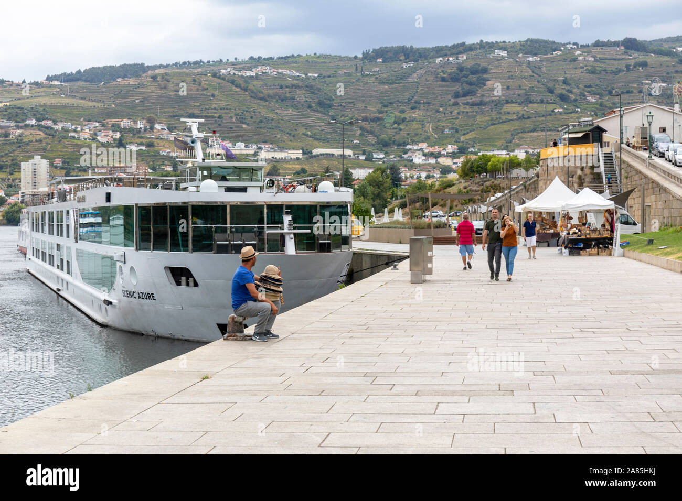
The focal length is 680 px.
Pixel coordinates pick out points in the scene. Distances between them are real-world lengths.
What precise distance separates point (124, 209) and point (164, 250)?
3341 millimetres

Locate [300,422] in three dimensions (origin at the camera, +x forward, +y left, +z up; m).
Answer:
(5.00, 0.29, -1.27)

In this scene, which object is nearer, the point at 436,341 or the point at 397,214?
the point at 436,341

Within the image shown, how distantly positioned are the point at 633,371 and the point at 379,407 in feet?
9.02

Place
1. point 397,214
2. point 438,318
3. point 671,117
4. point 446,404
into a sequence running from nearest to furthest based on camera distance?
point 446,404 → point 438,318 → point 397,214 → point 671,117

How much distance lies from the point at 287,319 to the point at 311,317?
1.39 ft

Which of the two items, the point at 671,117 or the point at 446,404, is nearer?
the point at 446,404

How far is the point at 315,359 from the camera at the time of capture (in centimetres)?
745

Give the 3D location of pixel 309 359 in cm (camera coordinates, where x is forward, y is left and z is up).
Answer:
(749, 34, -120)

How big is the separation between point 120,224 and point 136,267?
82.8 inches

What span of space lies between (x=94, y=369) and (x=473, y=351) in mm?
14688

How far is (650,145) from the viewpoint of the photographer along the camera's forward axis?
57.2m

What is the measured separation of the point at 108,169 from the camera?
2772cm

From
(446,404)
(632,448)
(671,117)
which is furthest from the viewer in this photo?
(671,117)

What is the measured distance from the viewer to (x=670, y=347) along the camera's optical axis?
7738mm

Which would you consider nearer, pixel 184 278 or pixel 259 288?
pixel 259 288

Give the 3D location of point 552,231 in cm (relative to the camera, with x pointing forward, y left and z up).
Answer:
(3894, -1207, 109)

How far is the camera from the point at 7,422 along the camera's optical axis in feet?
44.4

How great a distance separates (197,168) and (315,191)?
166 inches

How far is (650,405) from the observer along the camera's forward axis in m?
5.23

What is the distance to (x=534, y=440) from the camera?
443cm

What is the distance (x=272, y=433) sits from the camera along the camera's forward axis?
4.72 m
